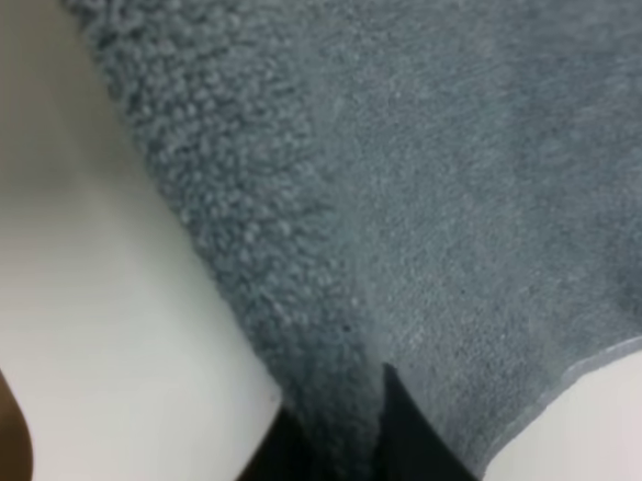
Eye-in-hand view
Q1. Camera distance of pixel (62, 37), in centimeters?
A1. 18.9 cm

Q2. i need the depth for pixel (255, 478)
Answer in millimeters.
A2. 85 mm

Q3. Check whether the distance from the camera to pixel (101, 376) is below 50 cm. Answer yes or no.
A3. yes

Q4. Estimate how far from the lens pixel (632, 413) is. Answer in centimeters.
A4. 23.5 cm

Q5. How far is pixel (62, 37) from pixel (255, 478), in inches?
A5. 5.9 in

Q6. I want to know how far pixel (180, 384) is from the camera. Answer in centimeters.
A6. 22.5 cm

